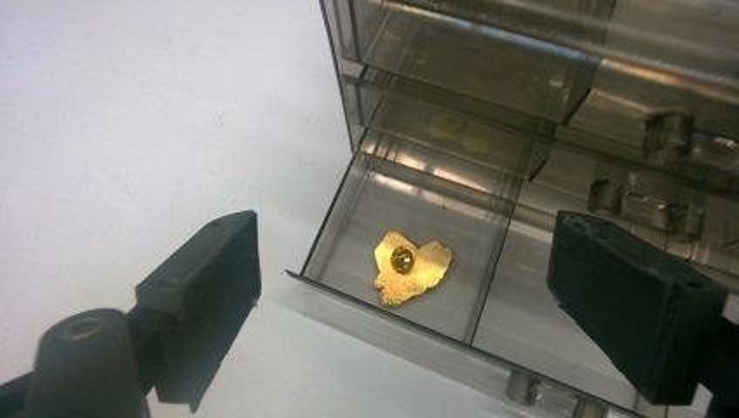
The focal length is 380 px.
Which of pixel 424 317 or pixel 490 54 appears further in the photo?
pixel 424 317

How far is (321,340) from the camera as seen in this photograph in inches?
6.70

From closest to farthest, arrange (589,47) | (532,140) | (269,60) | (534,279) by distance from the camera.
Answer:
(589,47)
(532,140)
(534,279)
(269,60)

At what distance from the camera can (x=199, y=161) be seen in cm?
20.8

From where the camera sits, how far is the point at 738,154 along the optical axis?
0.098m

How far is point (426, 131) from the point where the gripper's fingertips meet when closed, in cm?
5.5

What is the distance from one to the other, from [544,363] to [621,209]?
73 millimetres

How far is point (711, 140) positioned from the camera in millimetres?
99

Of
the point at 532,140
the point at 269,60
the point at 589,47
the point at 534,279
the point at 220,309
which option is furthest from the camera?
the point at 269,60

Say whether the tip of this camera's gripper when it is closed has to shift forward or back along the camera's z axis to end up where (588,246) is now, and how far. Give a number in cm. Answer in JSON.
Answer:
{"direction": "back", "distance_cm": 2.8}

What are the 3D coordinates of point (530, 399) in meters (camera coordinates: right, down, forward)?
(0.061, 0.072, 0.141)

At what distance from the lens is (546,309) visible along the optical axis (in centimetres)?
16.7

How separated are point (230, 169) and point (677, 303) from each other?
194mm

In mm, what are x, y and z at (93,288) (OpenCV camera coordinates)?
(-137, 40, 186)

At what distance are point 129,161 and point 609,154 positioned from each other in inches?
9.05

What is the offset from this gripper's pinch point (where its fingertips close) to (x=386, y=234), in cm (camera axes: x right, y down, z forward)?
(0.0, 0.6, 7.2)

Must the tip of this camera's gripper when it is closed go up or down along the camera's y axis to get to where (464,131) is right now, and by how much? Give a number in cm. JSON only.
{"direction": "up", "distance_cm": 3.5}

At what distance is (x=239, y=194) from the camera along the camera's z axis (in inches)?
7.85

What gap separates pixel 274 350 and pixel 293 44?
17.8 cm

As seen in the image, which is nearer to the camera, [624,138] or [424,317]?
[624,138]

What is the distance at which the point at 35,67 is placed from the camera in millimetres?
242

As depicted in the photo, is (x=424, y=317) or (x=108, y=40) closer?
(x=424, y=317)

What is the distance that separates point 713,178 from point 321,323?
15.0 centimetres

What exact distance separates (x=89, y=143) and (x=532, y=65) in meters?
0.236

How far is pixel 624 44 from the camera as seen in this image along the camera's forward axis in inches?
3.61

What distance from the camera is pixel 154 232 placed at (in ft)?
0.639

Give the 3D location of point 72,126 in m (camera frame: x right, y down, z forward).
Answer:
(-0.176, -0.049, 0.223)
